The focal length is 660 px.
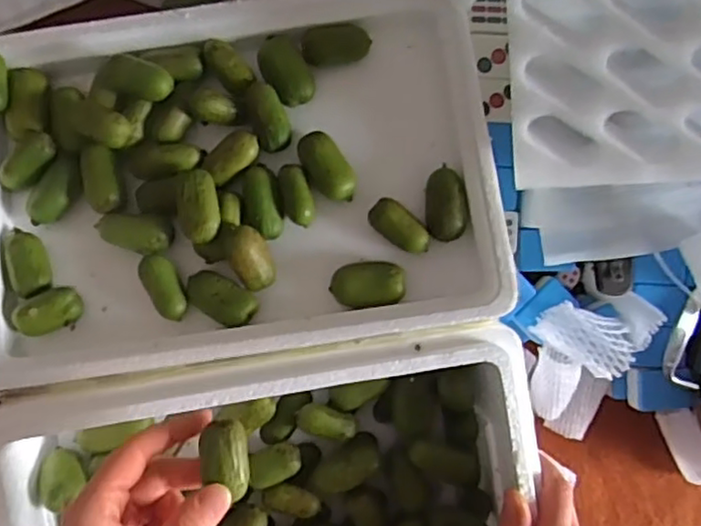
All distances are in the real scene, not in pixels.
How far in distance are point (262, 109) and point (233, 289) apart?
4.68 inches

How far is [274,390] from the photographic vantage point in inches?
15.88

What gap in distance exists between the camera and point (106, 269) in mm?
444

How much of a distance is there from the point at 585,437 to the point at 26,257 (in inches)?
16.98

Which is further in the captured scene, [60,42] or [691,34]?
[60,42]

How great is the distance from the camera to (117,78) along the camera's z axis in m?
0.425

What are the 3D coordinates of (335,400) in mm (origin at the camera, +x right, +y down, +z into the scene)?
(-11, 96, 465)

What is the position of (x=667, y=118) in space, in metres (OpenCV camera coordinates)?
(0.183, -0.084, 0.380)

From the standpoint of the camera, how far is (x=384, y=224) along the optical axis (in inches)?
16.83

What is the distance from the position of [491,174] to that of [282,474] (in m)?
0.246

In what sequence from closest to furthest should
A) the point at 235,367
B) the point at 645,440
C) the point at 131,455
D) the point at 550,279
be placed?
1. the point at 131,455
2. the point at 235,367
3. the point at 550,279
4. the point at 645,440

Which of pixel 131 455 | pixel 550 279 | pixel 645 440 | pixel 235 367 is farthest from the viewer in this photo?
pixel 645 440

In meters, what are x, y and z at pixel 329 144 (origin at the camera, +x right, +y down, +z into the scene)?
(-0.014, -0.077, 0.434)

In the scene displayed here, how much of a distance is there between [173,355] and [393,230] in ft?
0.519

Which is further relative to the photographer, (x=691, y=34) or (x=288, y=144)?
(x=288, y=144)

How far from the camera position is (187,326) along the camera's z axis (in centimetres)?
43.2

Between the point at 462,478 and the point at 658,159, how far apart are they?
0.264 m

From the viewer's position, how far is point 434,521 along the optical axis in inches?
18.70

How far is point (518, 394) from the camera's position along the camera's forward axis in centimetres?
41.8

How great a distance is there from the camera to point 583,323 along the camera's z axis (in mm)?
446

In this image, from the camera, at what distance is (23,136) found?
1.448ft

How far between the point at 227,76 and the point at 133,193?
0.100 meters
